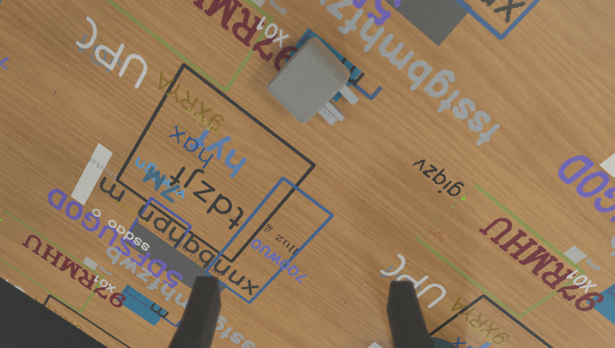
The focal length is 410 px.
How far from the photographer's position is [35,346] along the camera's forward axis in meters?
1.598

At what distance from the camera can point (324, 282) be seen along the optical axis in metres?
0.380

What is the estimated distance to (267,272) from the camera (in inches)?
15.23

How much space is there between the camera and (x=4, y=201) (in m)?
0.408

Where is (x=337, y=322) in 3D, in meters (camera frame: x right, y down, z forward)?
(0.029, 0.144, 0.397)

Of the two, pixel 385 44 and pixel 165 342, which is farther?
pixel 165 342

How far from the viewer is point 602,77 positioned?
0.897 feet

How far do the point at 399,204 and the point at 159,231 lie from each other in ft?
0.737

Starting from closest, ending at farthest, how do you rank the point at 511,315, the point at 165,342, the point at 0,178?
the point at 511,315, the point at 0,178, the point at 165,342

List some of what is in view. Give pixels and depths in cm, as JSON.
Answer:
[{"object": "charger", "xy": [312, 83], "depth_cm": 26.8}]

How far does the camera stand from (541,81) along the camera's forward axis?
281 mm

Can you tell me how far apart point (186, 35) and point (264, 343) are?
0.306 m

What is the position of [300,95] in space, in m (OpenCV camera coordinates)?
(-0.005, -0.052, 0.272)

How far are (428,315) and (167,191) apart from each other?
26.3cm

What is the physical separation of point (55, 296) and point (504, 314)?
1.505 ft

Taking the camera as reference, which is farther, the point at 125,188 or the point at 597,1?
the point at 125,188

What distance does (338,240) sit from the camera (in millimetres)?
359

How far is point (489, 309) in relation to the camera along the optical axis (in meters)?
0.362
